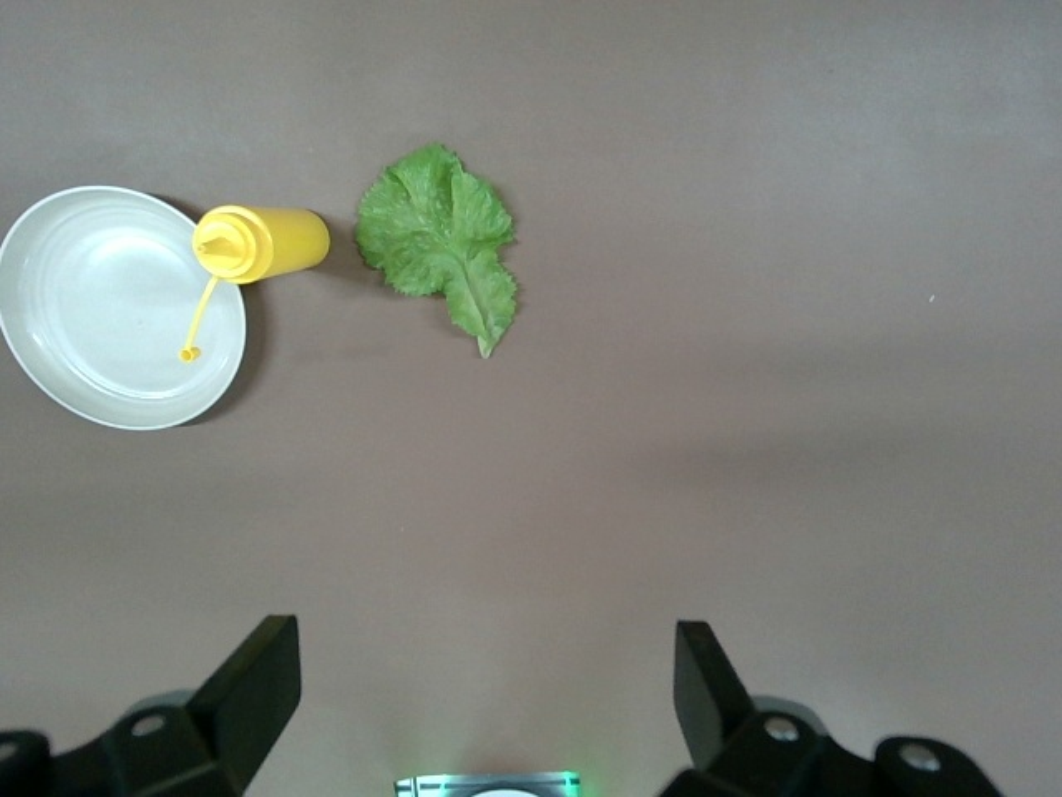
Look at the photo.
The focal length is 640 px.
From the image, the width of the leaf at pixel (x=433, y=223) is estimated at 6 inches.
